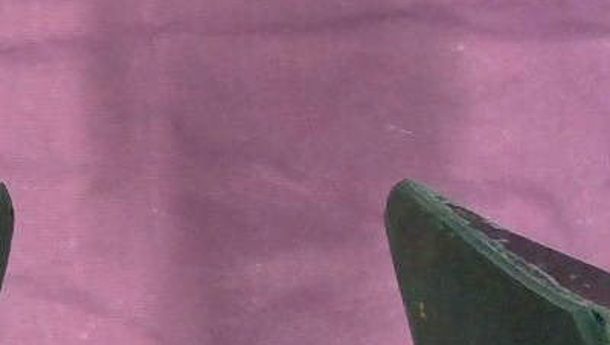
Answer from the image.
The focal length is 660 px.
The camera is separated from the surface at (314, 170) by 0.280m.
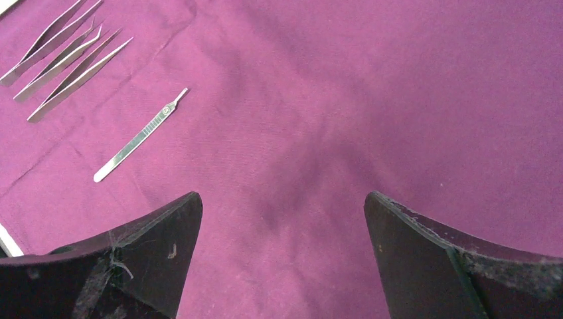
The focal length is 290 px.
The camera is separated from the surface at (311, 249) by 0.246m.
